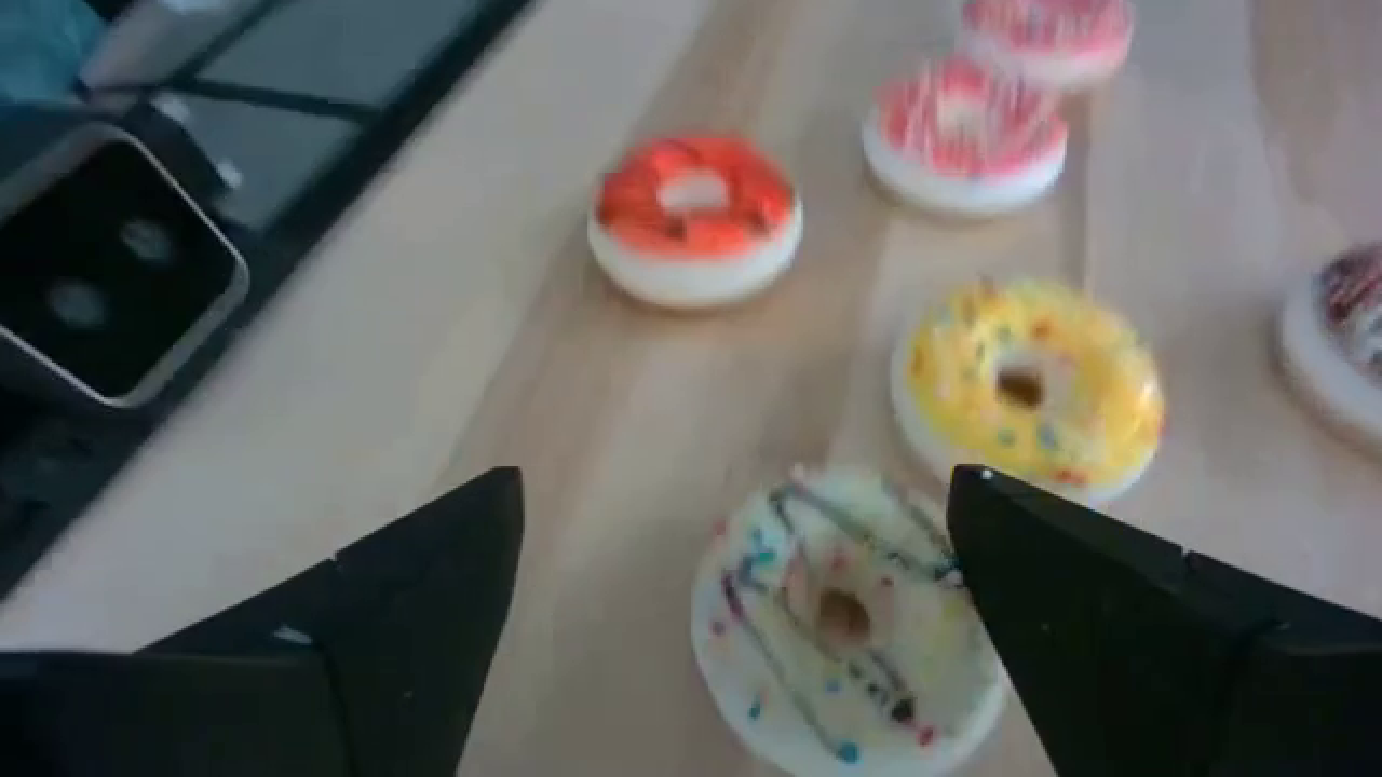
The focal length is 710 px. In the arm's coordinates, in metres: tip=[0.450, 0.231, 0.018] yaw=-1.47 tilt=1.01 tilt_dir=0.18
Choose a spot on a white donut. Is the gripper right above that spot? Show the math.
White donut: pixel (847, 616)
Going straight down, the gripper lands at: (756, 521)
Gap right in the picture: about 0.013 m
Gap up in the picture: about -0.015 m
Picture right, in the arm's axes = (cos(yaw), sin(yaw)) = (cos(-1.47), sin(-1.47)) = (0.101, -0.995)
Picture up, in the arm's axes = (-sin(yaw), cos(yaw)) = (0.995, 0.101)
Move = gap right * picture right + gap up * picture up = 0.013 * (0.101, -0.995) + (-0.015) * (0.995, 0.101) = (-0.014, -0.014) m
Target = tip + move = (0.450, 0.231) + (-0.014, -0.014) = (0.436, 0.217) m
Distance to move = sqrt((-0.014)^2 + (-0.014)^2) = 0.01980 m
Lined up (within 0.02 m)? 0.01980 < 0.02, so yes
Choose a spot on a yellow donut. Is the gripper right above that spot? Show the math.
Yellow donut: pixel (1028, 385)
Going straight down, the gripper lands at: (756, 521)
Gap right in the picture: about 0.052 m
Gap up in the picture: about 0.030 m
Picture right, in the arm's axes = (cos(yaw), sin(yaw)) = (cos(-1.47), sin(-1.47)) = (0.101, -0.995)
Picture up, in the arm's axes = (-sin(yaw), cos(yaw)) = (0.995, 0.101)
Move = gap right * picture right + gap up * picture up = 0.052 * (0.101, -0.995) + 0.030 * (0.995, 0.101) = (0.035, -0.049) m
Target = tip + move = (0.450, 0.231) + (0.035, -0.049) = (0.485, 0.182) m
Distance to move = sqrt(0.035^2 + (-0.049)^2) = 0.060 m
Lined up (within 0.02 m)? 0.060 >= 0.02, so no
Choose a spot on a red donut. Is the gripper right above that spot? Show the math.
Red donut: pixel (694, 216)
Going straight down, the gripper lands at: (756, 521)
Gap right in the picture: about -0.010 m
Gap up in the picture: about 0.071 m
Picture right, in the arm's axes = (cos(yaw), sin(yaw)) = (cos(-1.47), sin(-1.47)) = (0.101, -0.995)
Picture up, in the arm's axes = (-sin(yaw), cos(yaw)) = (0.995, 0.101)
Move = gap right * picture right + gap up * picture up = -0.010 * (0.101, -0.995) + 0.071 * (0.995, 0.101) = (0.070, 0.017) m
Target = tip + move = (0.450, 0.231) + (0.070, 0.017) = (0.520, 0.248) m
Distance to move = sqrt(0.070^2 + 0.017^2) = 0.072 m
Lined up (within 0.02 m)? 0.072 >= 0.02, so no
